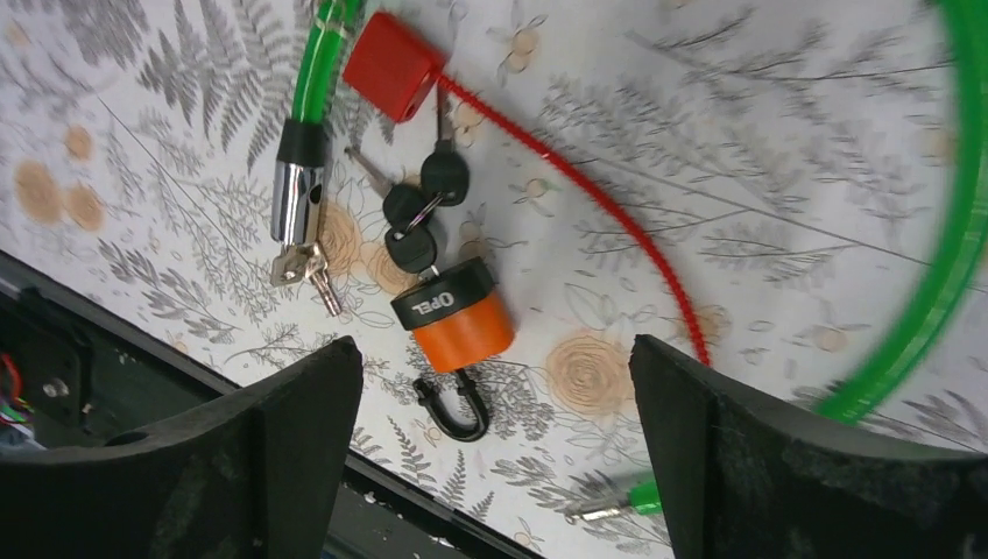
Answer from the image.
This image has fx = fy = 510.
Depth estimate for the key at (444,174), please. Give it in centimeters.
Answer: 22.3 centimeters.
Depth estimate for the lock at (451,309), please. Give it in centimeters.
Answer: 21.7 centimeters.
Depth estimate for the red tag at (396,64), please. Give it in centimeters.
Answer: 20.1 centimeters.
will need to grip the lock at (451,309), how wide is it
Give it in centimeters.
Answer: 4.3 centimeters.
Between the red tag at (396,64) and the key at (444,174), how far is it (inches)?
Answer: 1.9 inches.
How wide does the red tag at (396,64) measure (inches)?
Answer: 1.3 inches.
